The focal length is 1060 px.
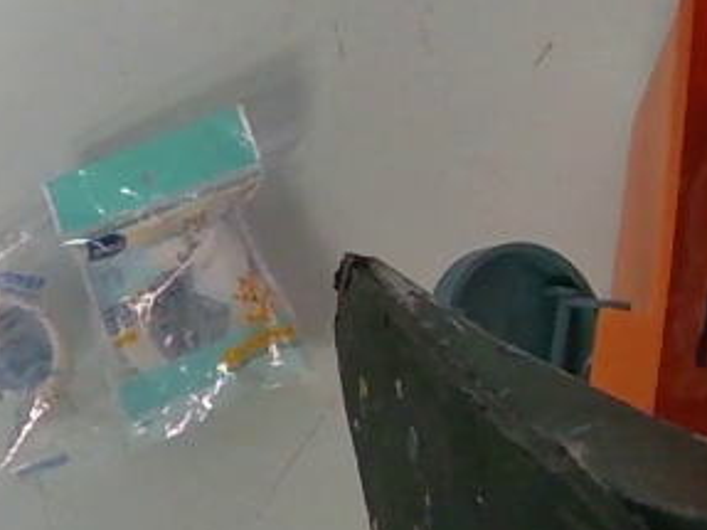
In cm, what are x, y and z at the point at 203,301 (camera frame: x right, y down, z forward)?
(-4.9, 1.2, 34.3)

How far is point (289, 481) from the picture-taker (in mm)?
352

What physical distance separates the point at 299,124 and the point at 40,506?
0.159 m

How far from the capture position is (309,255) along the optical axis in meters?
0.361

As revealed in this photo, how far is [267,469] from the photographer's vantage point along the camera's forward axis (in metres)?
0.353

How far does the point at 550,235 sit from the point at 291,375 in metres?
0.093

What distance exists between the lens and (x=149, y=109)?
37.6cm

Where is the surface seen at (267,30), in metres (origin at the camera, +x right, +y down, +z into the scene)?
(-0.031, -0.083, 0.375)

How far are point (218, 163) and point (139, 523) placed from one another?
0.122 m

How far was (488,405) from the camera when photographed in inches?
3.77

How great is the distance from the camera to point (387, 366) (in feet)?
0.408

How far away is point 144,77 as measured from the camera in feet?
1.240

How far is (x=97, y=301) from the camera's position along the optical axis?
0.365 m

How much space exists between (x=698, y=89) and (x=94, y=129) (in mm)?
197

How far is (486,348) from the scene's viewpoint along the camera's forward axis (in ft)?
0.367

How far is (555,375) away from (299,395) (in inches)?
10.00

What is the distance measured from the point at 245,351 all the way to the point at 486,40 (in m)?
0.131

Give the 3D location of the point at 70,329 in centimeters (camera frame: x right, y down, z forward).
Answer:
(-10.0, 2.3, 36.7)
